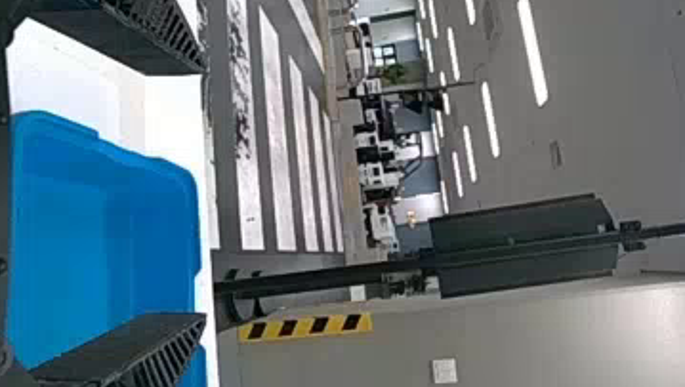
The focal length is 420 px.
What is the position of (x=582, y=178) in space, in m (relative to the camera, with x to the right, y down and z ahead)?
(2.189, -0.140, 3.676)

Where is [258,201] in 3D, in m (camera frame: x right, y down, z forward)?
(-0.624, 0.056, 3.120)

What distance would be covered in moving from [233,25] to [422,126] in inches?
199.49

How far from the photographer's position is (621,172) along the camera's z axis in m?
3.003

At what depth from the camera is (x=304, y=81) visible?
5.267 metres

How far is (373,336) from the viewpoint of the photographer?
7.688ft

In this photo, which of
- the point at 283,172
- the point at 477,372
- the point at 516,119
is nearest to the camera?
the point at 477,372

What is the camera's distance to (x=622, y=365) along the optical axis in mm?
2099

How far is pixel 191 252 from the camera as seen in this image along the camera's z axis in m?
0.484

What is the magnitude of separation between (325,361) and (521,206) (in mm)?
1399

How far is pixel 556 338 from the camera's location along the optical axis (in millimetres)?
2173

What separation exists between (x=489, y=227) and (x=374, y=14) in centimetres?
691.1

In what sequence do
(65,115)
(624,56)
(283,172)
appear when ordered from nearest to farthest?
1. (65,115)
2. (624,56)
3. (283,172)

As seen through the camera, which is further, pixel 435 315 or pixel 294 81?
pixel 294 81

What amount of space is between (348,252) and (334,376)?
4.695 metres

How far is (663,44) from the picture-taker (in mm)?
2361

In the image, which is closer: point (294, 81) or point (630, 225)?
point (630, 225)

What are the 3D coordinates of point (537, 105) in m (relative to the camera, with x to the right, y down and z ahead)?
(2.195, -0.992, 4.574)

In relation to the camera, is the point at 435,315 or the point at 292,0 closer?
the point at 435,315

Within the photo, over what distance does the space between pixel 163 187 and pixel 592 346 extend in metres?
2.398

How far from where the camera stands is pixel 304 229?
434.2 cm

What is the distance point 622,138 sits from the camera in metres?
2.925

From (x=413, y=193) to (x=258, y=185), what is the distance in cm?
510.5
